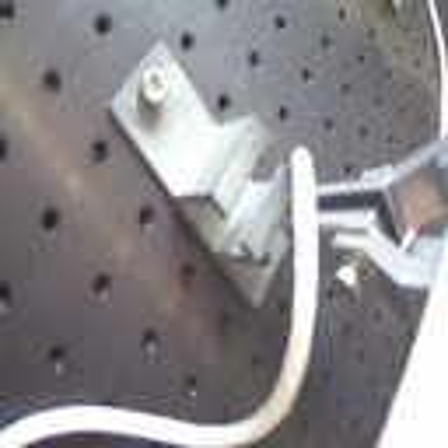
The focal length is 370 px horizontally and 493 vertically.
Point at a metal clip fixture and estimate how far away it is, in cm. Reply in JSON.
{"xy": [204, 166], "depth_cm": 12.8}
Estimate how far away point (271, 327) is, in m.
0.167
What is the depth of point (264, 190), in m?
0.141
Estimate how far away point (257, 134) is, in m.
0.123
